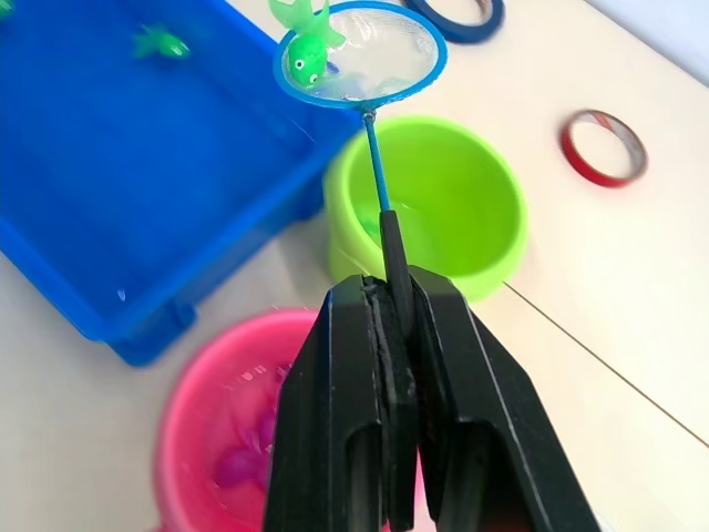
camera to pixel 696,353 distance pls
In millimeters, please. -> Close to 334 millimeters.
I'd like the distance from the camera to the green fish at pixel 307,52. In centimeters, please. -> 19.7 centimeters from the camera.
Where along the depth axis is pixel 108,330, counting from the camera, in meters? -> I'd say 0.196 meters.
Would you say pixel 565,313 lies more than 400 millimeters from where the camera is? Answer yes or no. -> No
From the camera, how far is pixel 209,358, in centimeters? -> Somewhere near 21.5 centimeters.
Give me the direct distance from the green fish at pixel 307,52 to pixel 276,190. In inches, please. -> I get 2.9 inches.
